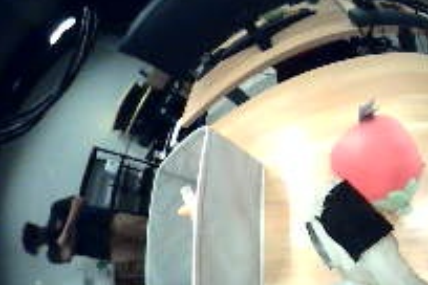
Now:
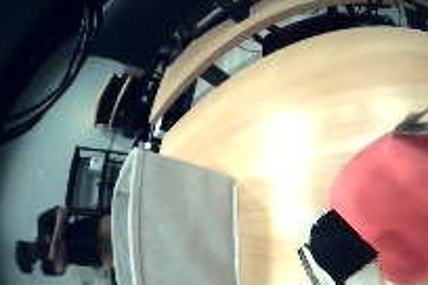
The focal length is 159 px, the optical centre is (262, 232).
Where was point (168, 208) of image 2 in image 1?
[219, 170]
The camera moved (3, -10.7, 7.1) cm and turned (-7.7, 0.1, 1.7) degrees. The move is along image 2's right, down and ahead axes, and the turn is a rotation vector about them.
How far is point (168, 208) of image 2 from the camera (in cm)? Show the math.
Same point in image 1: (219, 170)
Lens distortion: too large to triangulate
Depth ≈ 16.4 cm
